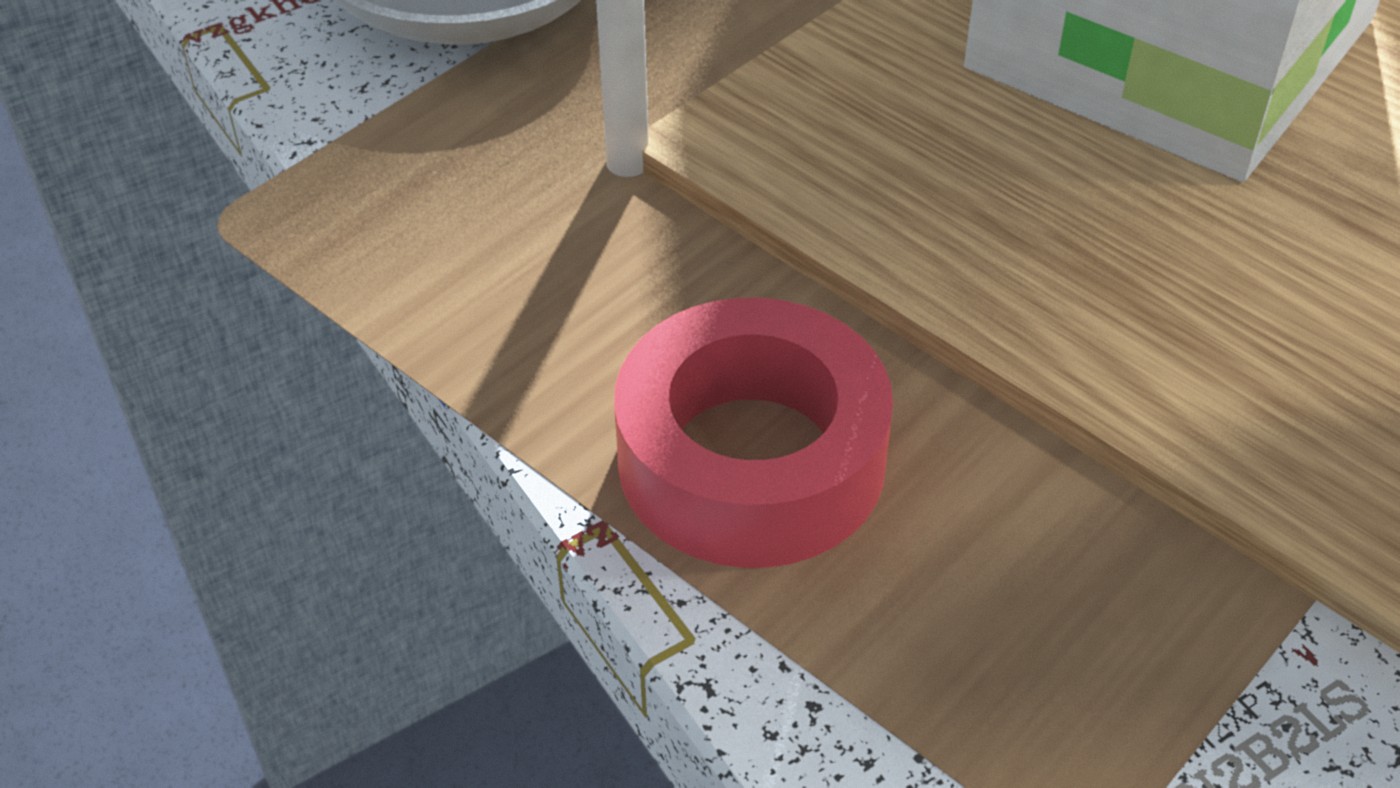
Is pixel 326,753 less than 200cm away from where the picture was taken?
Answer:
yes
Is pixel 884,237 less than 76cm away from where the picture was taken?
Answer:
yes
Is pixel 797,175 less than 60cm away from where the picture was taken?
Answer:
yes
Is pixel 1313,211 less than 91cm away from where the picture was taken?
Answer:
yes
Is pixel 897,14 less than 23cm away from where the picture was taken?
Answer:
no
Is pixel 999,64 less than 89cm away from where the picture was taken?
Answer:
yes
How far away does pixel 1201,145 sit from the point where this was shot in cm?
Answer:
approx. 37.8cm
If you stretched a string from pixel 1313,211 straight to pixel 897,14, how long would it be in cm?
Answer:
approx. 11.3cm
